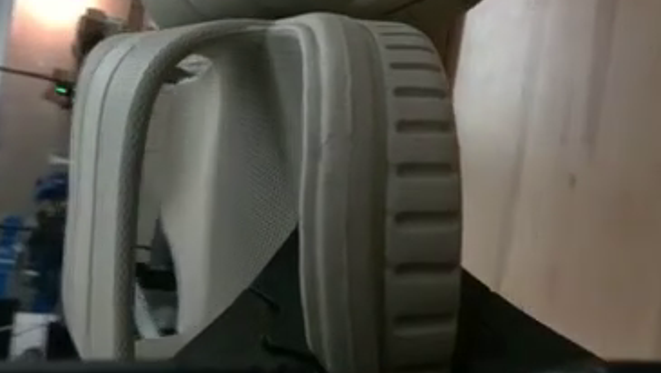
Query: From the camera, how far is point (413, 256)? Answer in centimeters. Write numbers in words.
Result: Seven centimetres
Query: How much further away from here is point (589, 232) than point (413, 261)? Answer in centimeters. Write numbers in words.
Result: Twenty-two centimetres
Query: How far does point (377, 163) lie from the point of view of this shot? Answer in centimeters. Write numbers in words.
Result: Seven centimetres
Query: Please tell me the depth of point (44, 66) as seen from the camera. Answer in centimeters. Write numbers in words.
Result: Three hundred forty-four centimetres
